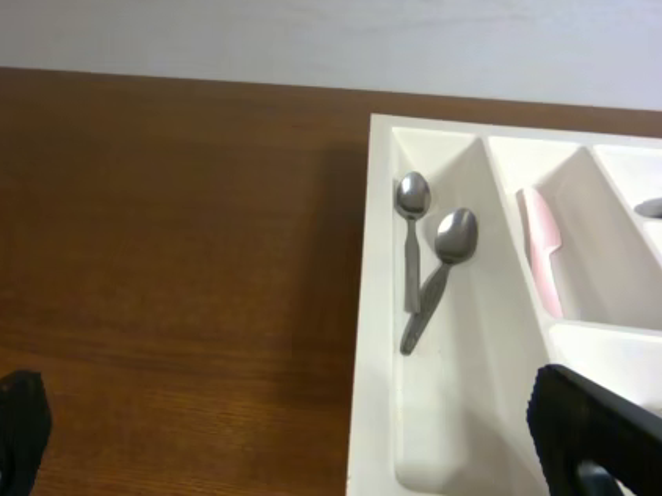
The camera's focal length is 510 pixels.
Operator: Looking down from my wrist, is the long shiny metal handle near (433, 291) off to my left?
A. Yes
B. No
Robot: B.
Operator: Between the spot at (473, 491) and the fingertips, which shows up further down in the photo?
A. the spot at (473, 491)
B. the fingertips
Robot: A.
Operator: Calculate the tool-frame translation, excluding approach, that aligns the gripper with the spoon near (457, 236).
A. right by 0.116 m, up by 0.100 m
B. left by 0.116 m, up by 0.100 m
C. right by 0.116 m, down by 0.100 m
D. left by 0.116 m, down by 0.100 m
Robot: C.
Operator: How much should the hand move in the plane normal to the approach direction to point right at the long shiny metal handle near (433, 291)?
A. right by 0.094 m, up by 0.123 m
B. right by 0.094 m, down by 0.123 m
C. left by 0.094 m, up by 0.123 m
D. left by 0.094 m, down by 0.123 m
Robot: B.
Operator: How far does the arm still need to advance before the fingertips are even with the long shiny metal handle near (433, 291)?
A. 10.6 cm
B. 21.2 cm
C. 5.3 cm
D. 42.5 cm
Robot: B.
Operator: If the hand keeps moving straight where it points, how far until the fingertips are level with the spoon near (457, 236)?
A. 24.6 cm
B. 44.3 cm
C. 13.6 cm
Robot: A.
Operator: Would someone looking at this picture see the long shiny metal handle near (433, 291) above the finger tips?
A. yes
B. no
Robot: A.
